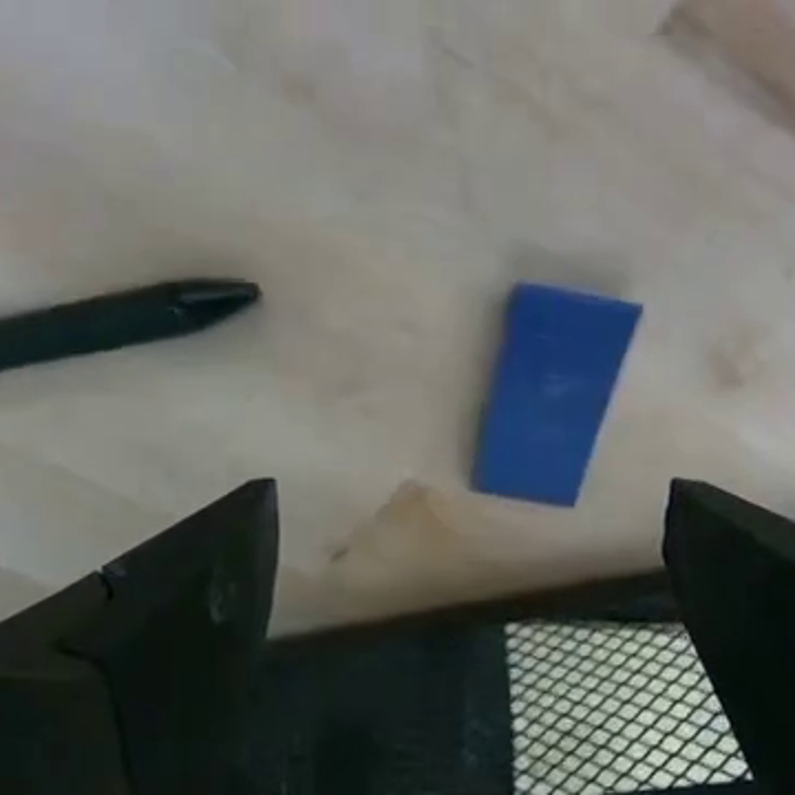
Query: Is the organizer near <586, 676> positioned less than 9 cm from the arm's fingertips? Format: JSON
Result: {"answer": true}
